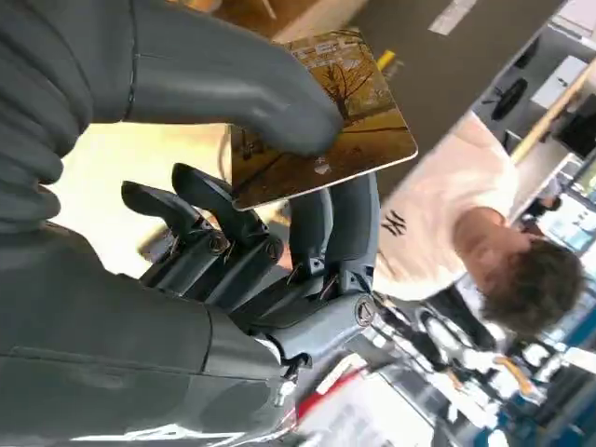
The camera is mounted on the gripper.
Which of these two is further from the camera: the spot at pixel (566,101), the spot at pixel (157,244)?
(1) the spot at pixel (566,101)
(2) the spot at pixel (157,244)
Answer: (1) the spot at pixel (566,101)
Does the spot at pixel (572,94) lie farther from the camera than the spot at pixel (462,319)?
(1) No
(2) Yes
Answer: (2) Yes
Distance of the spot at pixel (459,92) from the lens?
(1) 0.42 m
(2) 0.22 m
(3) 0.11 m
Answer: (1) 0.42 m
How much distance lies between the spot at pixel (566,101) and the spot at pixel (471,247), point to point?
(1) 2.30 m
(2) 1.06 m
(3) 0.49 m
Answer: (1) 2.30 m
Is the spot at pixel (471,247) or is the spot at pixel (534,76) the farther one from the camera?
(1) the spot at pixel (534,76)
(2) the spot at pixel (471,247)
Answer: (1) the spot at pixel (534,76)
Quick check: how far is the spot at pixel (534,76) from the spot at pixel (572,94)?
(1) 0.29 m
(2) 0.19 m
Answer: (1) 0.29 m
